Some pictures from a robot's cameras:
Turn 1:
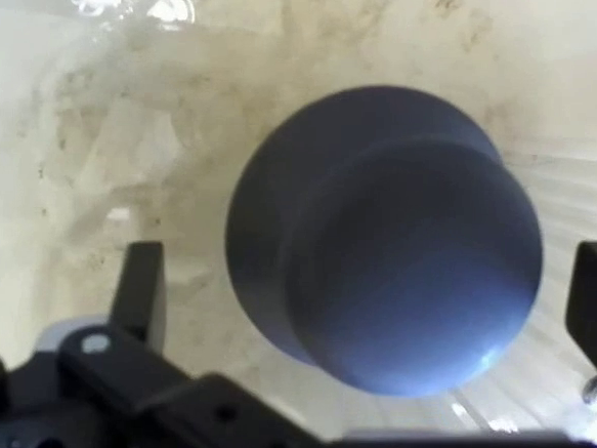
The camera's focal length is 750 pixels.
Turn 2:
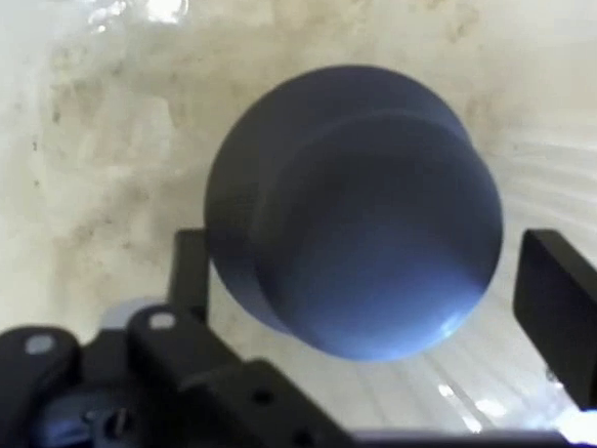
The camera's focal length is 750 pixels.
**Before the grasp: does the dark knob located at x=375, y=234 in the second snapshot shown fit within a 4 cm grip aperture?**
no

